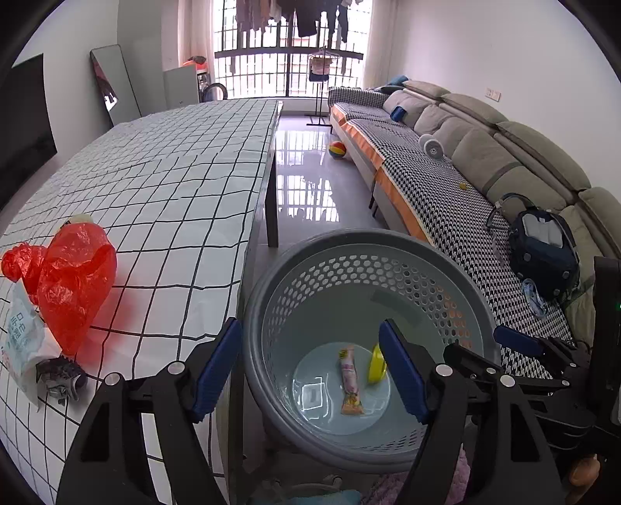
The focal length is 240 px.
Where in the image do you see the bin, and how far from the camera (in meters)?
(481,310), 0.215 meters

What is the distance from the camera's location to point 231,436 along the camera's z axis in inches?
4.61

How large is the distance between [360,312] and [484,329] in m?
0.206

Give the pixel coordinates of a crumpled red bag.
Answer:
[73, 280]

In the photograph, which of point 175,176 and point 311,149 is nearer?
point 175,176

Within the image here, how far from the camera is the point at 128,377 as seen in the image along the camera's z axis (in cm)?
12.1

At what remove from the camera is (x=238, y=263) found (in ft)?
0.638

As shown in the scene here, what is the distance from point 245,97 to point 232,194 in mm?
3910

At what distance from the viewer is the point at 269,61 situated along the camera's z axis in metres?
2.708

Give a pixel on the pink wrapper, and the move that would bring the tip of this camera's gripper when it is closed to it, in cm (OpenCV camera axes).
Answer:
(348, 378), offset (6.6, 17.2, 24.6)

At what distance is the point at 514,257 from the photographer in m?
0.632

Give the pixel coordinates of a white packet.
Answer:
(22, 342)

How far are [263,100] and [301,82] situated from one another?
321.0 centimetres

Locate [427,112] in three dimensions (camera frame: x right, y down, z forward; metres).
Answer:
(0.990, -1.252, 1.567)

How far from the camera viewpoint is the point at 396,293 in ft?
1.096

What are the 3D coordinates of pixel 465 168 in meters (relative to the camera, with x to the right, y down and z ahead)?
(0.917, -0.544, 1.123)

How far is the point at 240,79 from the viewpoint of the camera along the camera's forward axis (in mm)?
2855

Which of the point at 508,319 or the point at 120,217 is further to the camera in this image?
the point at 508,319

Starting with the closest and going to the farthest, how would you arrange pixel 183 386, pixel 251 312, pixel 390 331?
pixel 183 386
pixel 390 331
pixel 251 312

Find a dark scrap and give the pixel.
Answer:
[61,378]

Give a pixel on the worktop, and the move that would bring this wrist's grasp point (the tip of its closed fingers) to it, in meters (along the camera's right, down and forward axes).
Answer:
(186, 187), offset (-0.174, -0.136, 0.159)

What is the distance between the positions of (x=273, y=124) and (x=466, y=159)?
1.219 metres

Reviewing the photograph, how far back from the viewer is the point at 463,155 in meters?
1.128
